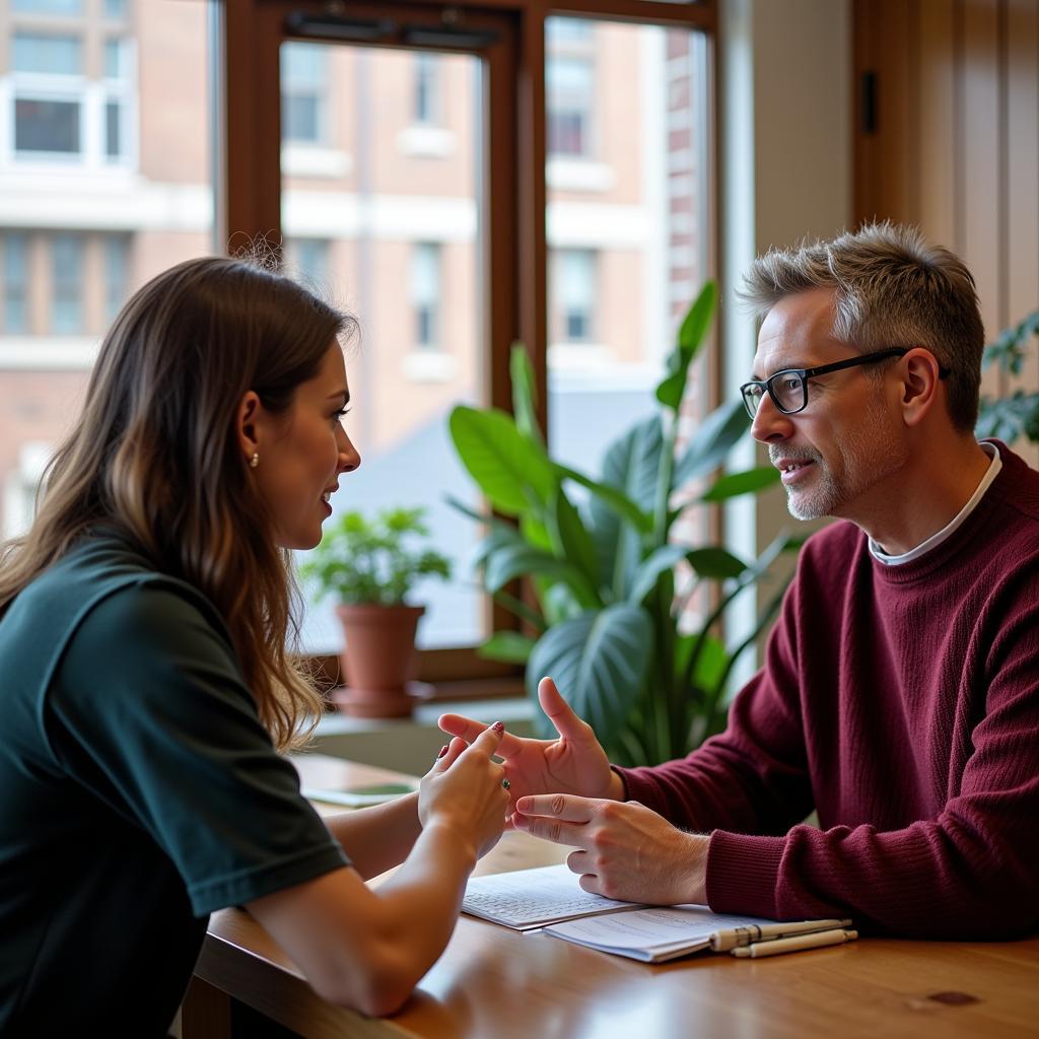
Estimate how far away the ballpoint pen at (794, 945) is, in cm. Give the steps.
Edge pixels: (731, 955), (858, 934)
Real size across the view ≈ 12.3 cm
Size in the image = √((858 - 731)² + (955 - 934)²) = 129 px
Focal length ≈ 1470 px
Depth = focal length × real size / size in the image = 1470 × 12.3 / 129 = 140.2 cm
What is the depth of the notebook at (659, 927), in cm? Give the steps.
Edge pixels: (472, 878), (825, 947)
Real size across the view ≈ 36.3 cm
Size in the image = √((825 - 472)² + (947 - 878)²) = 360 px
Depth = focal length × real size / size in the image = 1470 × 36.3 / 360 = 148.2 cm
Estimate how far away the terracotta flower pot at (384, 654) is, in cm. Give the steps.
Edge pixels: (379, 604), (379, 719)
Real size across the view ≈ 27.5 cm
Size in the image = 719 - 604 = 115 px
Depth = focal length × real size / size in the image = 1470 × 27.5 / 115 = 351.5 cm
